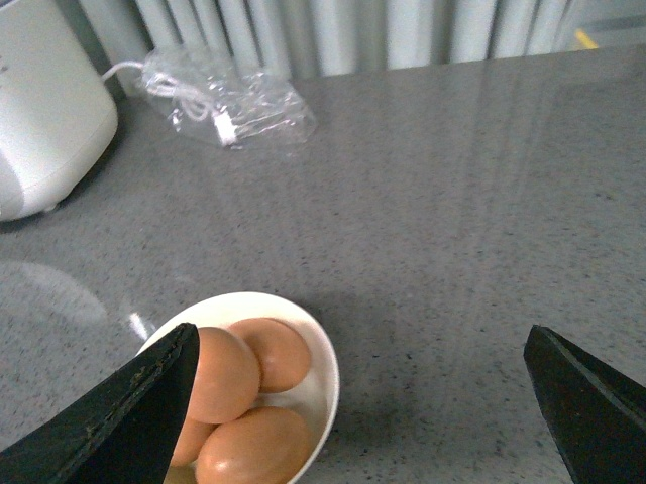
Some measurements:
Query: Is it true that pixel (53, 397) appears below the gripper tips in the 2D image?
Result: Yes.
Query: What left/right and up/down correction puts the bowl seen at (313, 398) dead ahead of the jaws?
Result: About 1.4 cm left and 12.6 cm down.
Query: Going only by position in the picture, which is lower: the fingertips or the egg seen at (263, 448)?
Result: In the picture, the egg seen at (263, 448) appears lower than the fingertips.
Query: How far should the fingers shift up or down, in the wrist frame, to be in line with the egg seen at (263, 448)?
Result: Should be 10.9 cm down.
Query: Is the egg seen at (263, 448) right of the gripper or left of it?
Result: That's left.
